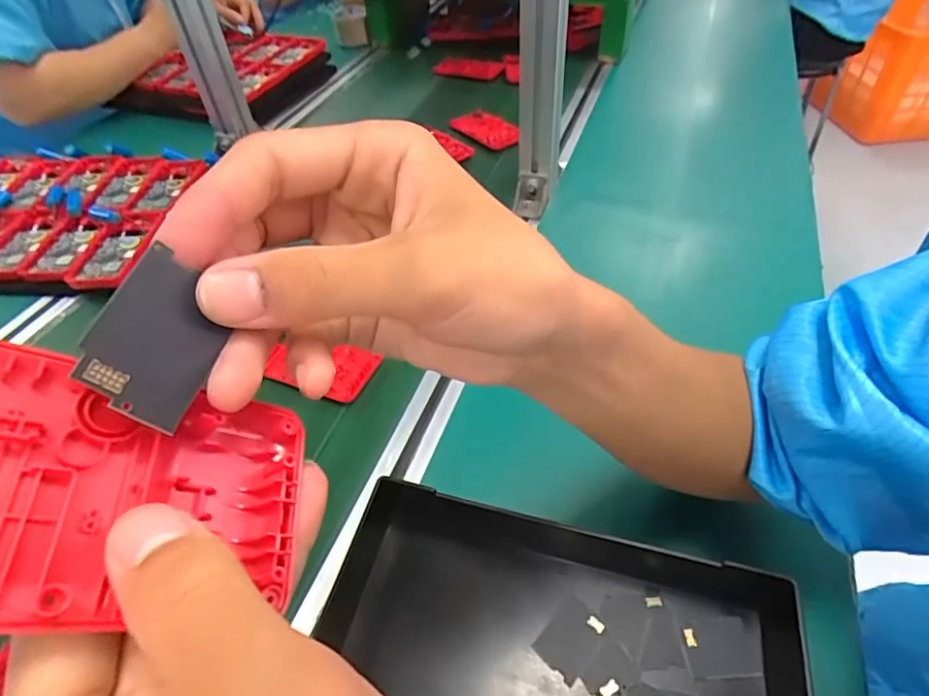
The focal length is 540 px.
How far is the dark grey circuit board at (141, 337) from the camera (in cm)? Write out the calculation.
Edges: (199, 272), (110, 406)
Real size ≈ 4.2 cm
Size in pixels = √((199 - 110)² + (406 - 272)²) = 161 px
Distance from the camera = focal length · real size / size in pixels = 540 · 4.2 / 161 = 14.1 cm
